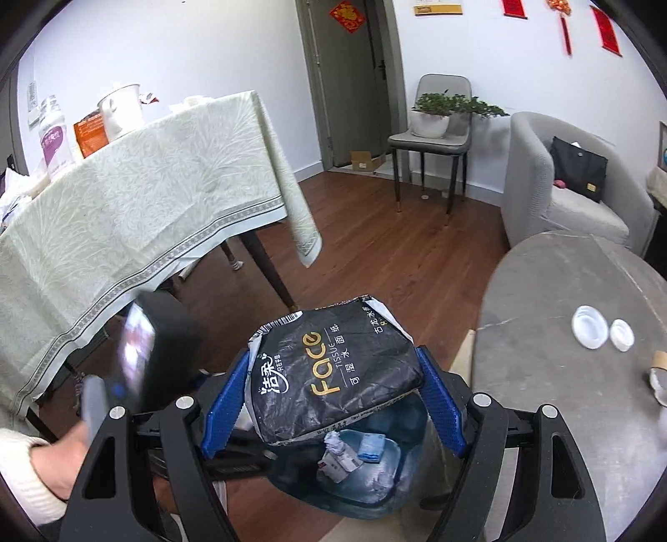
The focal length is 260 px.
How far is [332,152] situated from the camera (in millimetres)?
2174

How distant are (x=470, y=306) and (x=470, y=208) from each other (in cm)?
85.0

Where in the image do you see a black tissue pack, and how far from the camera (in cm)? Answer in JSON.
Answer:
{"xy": [334, 375], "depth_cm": 10.0}

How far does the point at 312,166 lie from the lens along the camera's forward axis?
2.158 metres

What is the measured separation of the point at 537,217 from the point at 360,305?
96.5 centimetres

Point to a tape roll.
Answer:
(661, 365)

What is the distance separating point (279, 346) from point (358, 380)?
0.038 meters

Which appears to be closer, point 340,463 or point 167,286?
point 340,463

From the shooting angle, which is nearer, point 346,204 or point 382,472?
point 382,472

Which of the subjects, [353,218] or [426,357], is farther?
[353,218]

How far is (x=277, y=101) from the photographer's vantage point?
160.8cm

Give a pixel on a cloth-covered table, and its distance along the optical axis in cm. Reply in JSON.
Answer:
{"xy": [125, 209], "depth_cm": 31.0}

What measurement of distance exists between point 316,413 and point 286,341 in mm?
35

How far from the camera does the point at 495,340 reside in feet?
0.507

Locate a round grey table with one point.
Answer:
[575,367]

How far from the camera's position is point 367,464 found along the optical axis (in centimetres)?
49.2

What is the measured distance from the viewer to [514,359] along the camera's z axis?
13.9cm

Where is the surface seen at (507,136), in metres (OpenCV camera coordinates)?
(1.039, -0.858, 1.068)

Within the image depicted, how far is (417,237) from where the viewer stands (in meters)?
1.193

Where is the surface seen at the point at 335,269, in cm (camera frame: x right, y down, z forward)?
(1.2, -4.8, 109.2)

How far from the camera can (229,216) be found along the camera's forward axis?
0.475m
